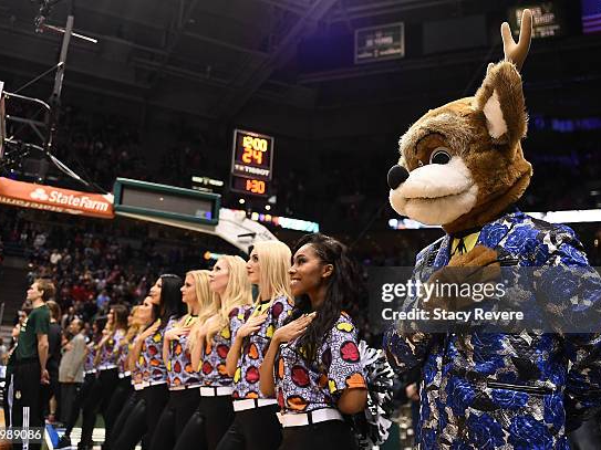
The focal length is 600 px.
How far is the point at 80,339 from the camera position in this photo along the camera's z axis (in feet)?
32.7

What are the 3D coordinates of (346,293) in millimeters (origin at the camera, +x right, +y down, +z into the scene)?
(211, 311, 2720)

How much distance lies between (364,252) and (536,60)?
30.1 feet

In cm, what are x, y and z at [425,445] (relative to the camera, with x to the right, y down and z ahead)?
(35, 61, 167)

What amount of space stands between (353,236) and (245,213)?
1669cm

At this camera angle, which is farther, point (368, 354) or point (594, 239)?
point (594, 239)

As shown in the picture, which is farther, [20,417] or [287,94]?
[287,94]

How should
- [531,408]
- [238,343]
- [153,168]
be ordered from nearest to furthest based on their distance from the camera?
[531,408]
[238,343]
[153,168]

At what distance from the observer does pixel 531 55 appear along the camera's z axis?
1916 centimetres

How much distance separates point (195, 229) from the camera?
18.3ft

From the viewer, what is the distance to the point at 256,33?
55.4ft

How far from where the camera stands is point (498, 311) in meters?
1.57

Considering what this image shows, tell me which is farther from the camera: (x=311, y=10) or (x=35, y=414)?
(x=311, y=10)

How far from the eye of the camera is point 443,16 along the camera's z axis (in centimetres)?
1868

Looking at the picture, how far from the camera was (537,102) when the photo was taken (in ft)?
67.7

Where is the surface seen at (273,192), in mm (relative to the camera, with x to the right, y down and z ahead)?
(-988, -1196, 22435)

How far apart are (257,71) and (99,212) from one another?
11637 mm

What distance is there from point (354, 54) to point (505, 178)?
58.1 feet

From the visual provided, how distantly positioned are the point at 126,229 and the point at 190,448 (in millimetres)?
18652

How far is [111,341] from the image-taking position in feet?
23.5

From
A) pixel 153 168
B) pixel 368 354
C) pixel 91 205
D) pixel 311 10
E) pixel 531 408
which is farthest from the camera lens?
pixel 153 168

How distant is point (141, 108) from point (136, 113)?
24 cm

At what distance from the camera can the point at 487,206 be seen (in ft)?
5.83
